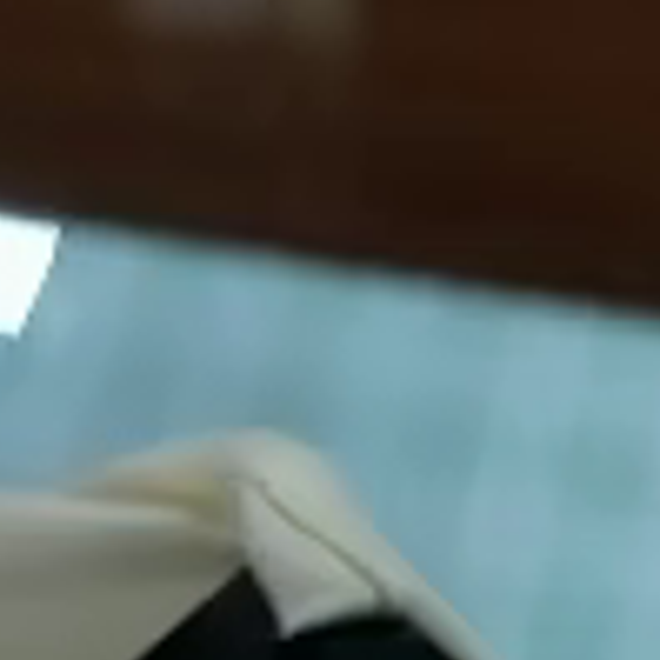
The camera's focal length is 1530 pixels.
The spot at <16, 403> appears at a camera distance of 778 millimetres.
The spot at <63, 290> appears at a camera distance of 820 millimetres.
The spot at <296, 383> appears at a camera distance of 771 millimetres.
